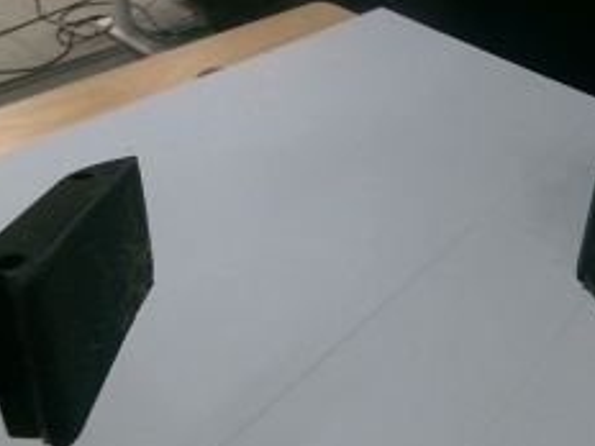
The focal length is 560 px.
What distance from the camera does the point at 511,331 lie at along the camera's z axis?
335 millimetres

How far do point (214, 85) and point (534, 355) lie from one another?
374mm

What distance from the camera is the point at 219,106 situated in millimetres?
510

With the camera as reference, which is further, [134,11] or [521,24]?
[134,11]

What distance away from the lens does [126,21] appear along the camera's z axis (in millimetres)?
2111

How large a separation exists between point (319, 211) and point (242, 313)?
0.109m

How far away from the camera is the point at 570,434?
28.5 cm

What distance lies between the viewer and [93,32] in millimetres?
2188

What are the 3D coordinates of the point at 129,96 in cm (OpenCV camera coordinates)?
(-16.5, -12.5, 56.2)

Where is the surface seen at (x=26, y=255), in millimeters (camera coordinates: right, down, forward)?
(-34, 4, 72)

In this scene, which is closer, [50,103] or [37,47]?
[50,103]

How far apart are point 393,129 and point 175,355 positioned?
292mm

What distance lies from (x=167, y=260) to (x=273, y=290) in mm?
73

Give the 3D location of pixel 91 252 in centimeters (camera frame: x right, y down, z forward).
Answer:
(-3.0, 0.4, 8.3)

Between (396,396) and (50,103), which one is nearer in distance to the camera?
(396,396)

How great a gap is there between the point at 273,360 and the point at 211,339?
0.038 meters

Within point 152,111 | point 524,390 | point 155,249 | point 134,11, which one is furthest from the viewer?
point 134,11

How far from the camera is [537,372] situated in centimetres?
31.2

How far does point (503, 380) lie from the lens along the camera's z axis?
1.011 ft

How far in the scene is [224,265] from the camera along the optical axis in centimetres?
36.5

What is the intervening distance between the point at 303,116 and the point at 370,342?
0.818 ft

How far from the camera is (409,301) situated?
350 mm

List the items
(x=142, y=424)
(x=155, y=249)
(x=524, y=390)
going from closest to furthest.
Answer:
(x=142, y=424) < (x=524, y=390) < (x=155, y=249)
